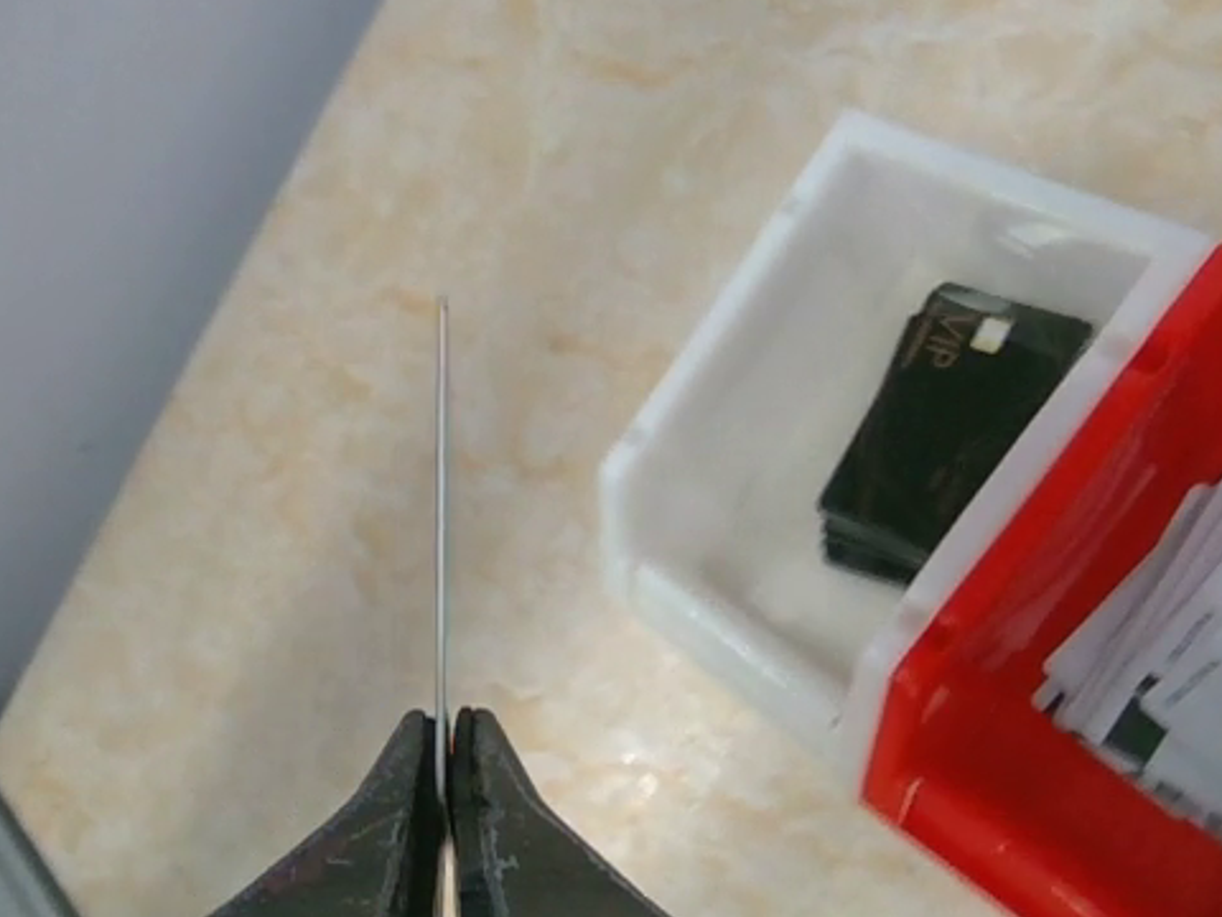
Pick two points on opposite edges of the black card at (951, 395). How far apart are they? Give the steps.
Real span ≈ 10.4 cm
Endpoints: (829, 559), (1020, 304)
Span in the image = √((1020 - 829)² + (559 - 304)²) = 319 px
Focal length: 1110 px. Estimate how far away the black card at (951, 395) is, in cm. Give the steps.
Distance from the camera = focal length · real span / span in the image = 1110 · 10.4 / 319 = 36.2 cm
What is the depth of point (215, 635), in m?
0.590
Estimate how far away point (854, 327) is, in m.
0.402
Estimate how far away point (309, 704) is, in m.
0.539
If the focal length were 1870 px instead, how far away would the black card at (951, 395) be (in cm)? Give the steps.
Distance from the camera = focal length · real span / span in the image = 1870 · 10.4 / 319 = 61.0 cm
